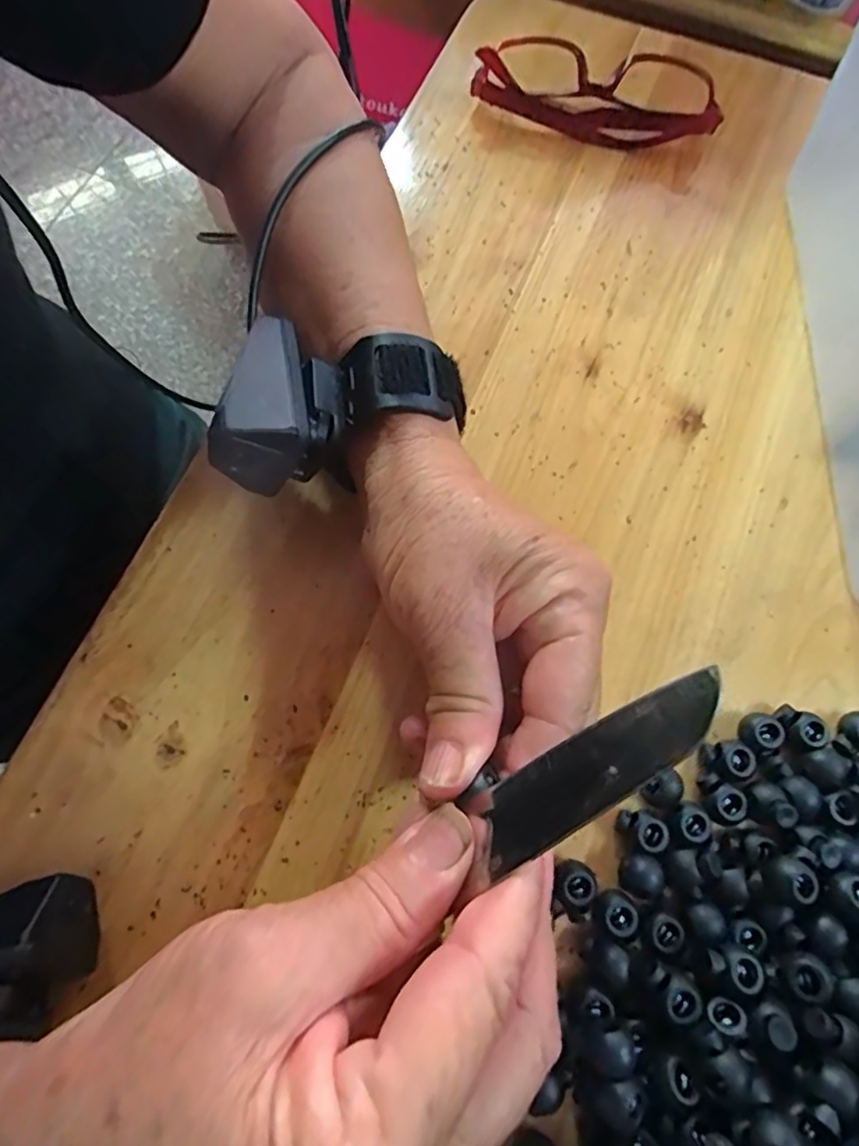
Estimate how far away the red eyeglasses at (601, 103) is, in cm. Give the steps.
Edge pixels: (472, 78), (724, 118)
True size ≈ 13.8 cm
Apparent size = √((724 − 472)² + (118 − 78)²) = 255 px
Focal length ≈ 590 px
Depth = focal length × true size / apparent size = 590 × 13.8 / 255 = 31.9 cm
